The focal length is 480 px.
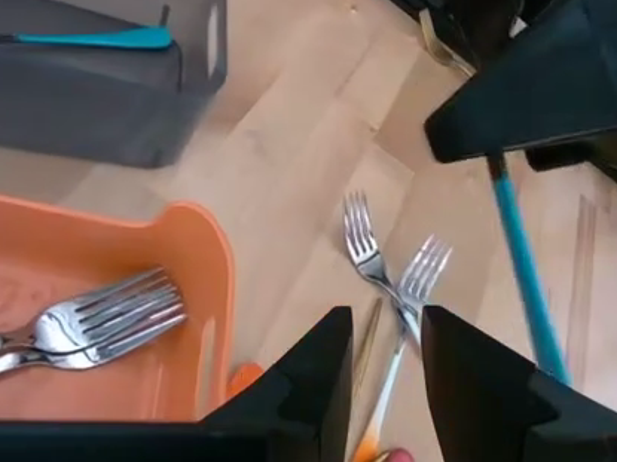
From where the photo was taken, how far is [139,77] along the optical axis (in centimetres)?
33.2

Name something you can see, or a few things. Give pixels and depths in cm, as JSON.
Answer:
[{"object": "blue-handled utensil", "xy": [97, 36], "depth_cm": 32.3}]

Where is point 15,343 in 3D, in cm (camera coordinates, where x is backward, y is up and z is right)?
(-22.6, -5.2, -13.3)

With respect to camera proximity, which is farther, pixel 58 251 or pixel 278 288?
pixel 278 288

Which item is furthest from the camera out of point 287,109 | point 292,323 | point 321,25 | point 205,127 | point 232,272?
point 321,25

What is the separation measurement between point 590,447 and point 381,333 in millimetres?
290

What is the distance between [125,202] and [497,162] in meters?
0.24

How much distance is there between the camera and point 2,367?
22.0cm

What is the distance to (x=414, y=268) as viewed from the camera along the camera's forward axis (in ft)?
1.20

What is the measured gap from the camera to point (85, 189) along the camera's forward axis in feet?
0.95

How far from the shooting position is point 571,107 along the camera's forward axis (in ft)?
0.32

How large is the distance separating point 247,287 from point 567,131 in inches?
9.09

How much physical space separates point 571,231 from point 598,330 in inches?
4.21

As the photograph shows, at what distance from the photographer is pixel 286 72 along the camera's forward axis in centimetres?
40.8

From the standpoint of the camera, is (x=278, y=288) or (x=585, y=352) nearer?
(x=278, y=288)

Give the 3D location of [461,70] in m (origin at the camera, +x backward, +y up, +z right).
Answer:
(-0.526, 0.178, 0.170)

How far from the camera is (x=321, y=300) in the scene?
321 millimetres

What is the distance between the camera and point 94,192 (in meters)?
0.29
